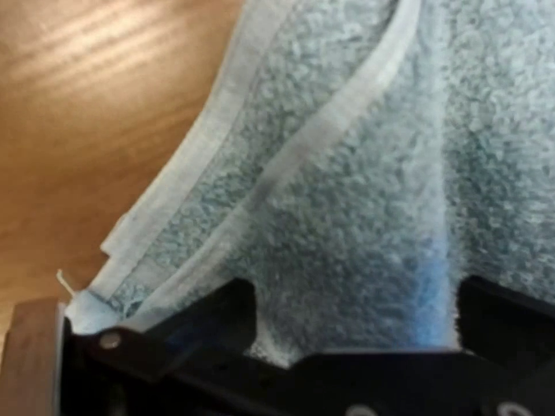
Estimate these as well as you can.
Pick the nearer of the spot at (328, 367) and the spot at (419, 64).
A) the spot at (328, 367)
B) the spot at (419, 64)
A) the spot at (328, 367)
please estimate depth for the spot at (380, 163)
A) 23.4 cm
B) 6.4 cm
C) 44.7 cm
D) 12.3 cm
D) 12.3 cm
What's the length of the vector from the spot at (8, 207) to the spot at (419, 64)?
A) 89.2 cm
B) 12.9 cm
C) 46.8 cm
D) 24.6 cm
B) 12.9 cm
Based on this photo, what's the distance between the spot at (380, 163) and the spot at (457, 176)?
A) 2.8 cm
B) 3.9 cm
A) 2.8 cm
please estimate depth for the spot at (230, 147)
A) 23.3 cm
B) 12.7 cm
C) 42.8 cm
B) 12.7 cm
